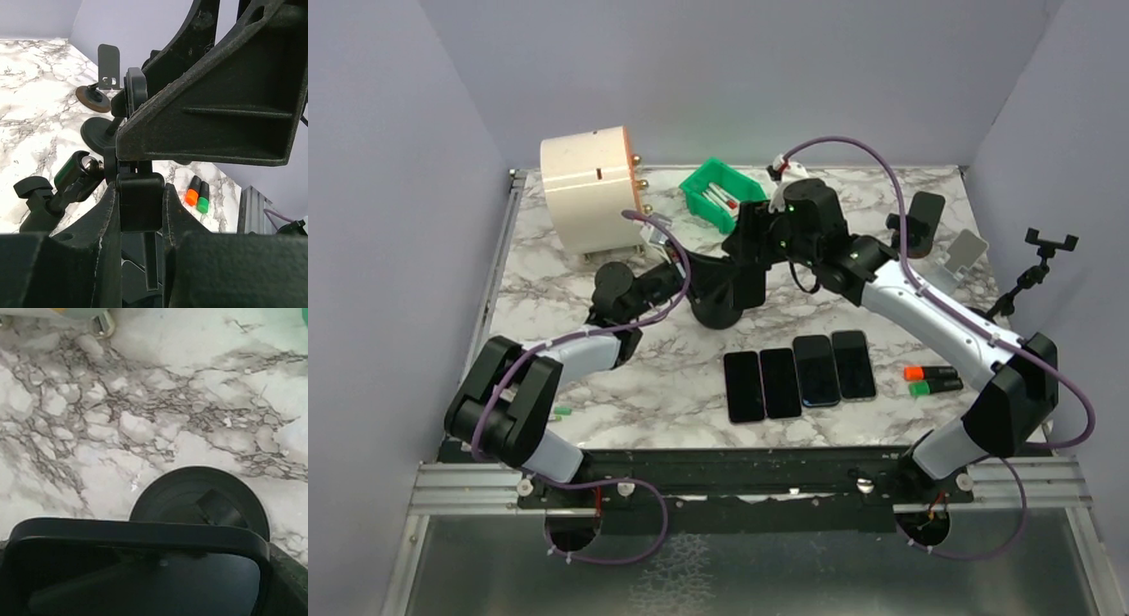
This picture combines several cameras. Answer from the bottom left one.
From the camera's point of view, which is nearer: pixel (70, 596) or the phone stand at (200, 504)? pixel (70, 596)
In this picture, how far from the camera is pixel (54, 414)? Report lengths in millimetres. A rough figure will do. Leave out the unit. 461
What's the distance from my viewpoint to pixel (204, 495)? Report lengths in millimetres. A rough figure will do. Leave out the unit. 377
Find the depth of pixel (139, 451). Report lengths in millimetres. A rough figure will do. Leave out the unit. 421
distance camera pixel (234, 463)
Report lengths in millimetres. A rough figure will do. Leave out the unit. 388
